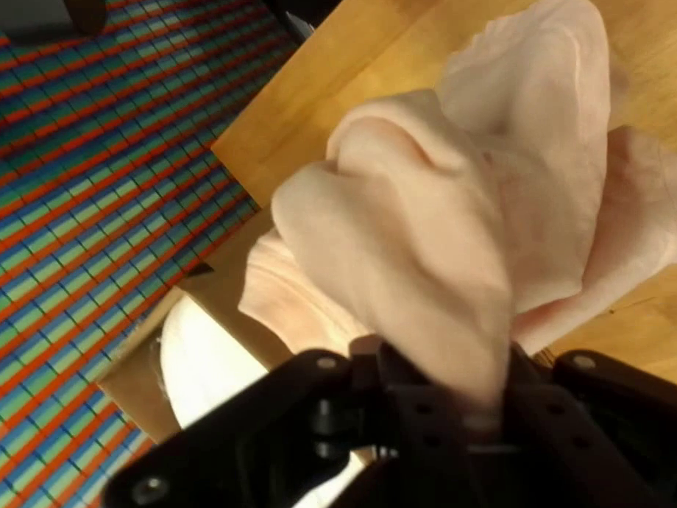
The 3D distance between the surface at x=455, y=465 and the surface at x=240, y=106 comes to 116.7 cm.
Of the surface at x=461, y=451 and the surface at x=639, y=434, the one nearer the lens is the surface at x=461, y=451.
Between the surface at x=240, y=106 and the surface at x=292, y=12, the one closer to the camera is the surface at x=240, y=106.
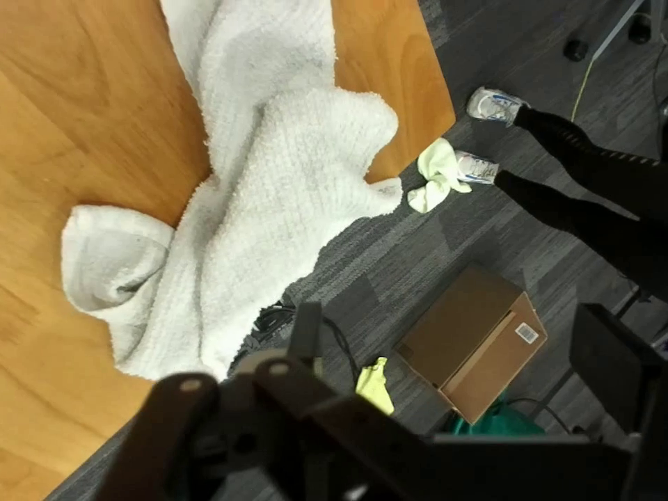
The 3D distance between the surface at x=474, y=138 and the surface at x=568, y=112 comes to 48.0 cm.
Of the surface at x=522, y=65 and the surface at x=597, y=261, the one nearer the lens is the surface at x=522, y=65.
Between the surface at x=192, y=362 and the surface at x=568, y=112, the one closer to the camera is the surface at x=192, y=362.
